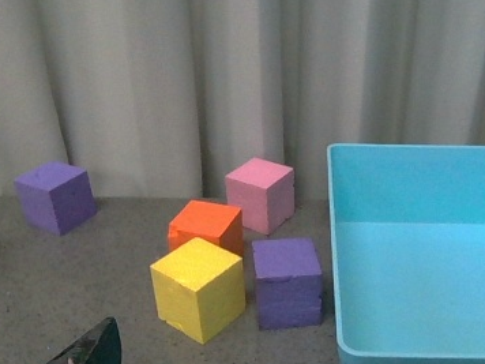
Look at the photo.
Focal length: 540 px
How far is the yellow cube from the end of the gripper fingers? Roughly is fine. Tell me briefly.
Measured from the fingertips, the yellow cube is 38 centimeters away.
